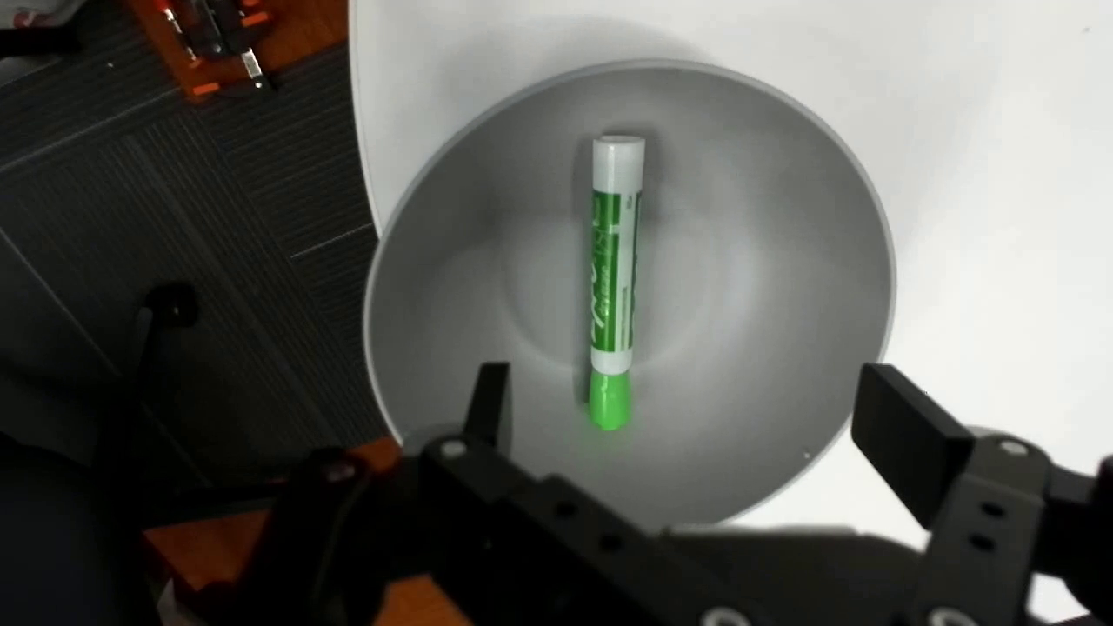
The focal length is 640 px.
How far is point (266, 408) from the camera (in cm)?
110.8
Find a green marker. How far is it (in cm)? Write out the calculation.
Location: (616, 269)
Edge pixels: (590, 282), (633, 284)
Size in the image = √((633 − 590)² + (284 − 282)²) = 43 px
True size ≈ 1.6 cm
Depth = focal length × true size ÷ size in the image = 640 × 1.6 ÷ 43 = 23.8 cm
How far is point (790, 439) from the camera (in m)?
0.241
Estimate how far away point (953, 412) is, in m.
0.315
